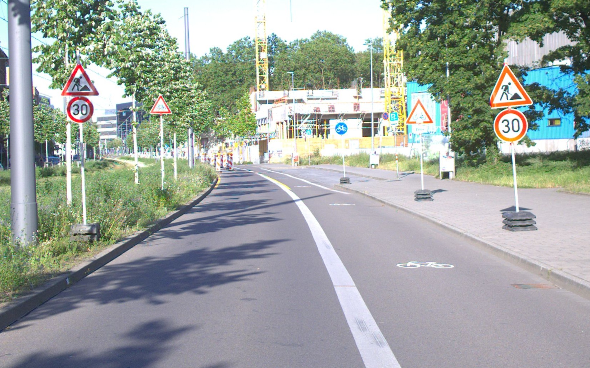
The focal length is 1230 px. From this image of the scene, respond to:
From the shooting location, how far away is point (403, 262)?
1733 cm

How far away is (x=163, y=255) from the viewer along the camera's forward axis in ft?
59.8

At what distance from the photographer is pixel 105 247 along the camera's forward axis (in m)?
17.9

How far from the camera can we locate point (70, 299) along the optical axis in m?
12.9

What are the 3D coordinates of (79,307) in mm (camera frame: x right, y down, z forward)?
(-2144, 1226, 12215)

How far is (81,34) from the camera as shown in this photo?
908 inches

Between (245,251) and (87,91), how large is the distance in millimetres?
3465

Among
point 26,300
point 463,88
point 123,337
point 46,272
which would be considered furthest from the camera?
point 463,88

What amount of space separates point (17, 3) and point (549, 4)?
33581mm

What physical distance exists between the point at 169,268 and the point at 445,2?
124 ft

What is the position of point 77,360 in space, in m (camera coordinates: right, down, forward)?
(-1.60, 1.29, 9.05)

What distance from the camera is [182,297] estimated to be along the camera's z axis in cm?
1311

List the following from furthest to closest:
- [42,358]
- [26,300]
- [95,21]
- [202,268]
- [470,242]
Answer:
1. [95,21]
2. [470,242]
3. [202,268]
4. [26,300]
5. [42,358]

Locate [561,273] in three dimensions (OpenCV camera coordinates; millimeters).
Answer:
(3158, 1059, 14603)

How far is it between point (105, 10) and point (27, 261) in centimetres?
957

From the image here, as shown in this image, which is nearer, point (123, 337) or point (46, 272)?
point (123, 337)

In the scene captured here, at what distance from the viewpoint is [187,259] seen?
17689 millimetres

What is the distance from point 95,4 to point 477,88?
1202 inches

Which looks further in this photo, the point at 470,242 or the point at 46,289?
the point at 470,242

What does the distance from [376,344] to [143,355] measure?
1897mm

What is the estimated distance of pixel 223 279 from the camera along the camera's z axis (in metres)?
14.9

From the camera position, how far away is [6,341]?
32.9ft

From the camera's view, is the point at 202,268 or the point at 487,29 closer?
the point at 202,268
